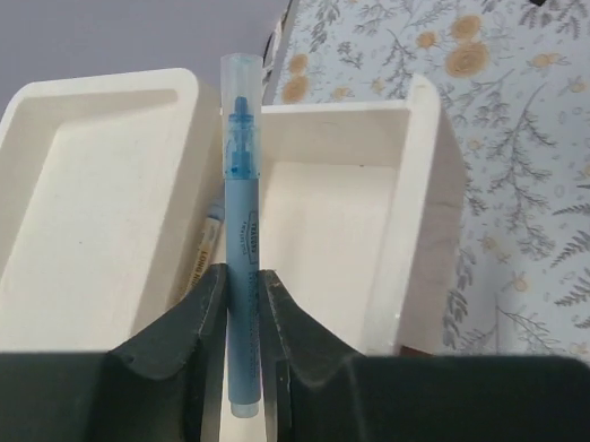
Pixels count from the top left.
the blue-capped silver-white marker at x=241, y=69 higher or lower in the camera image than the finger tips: higher
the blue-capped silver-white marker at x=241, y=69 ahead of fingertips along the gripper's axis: 55mm
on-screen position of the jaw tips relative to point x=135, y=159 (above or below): below
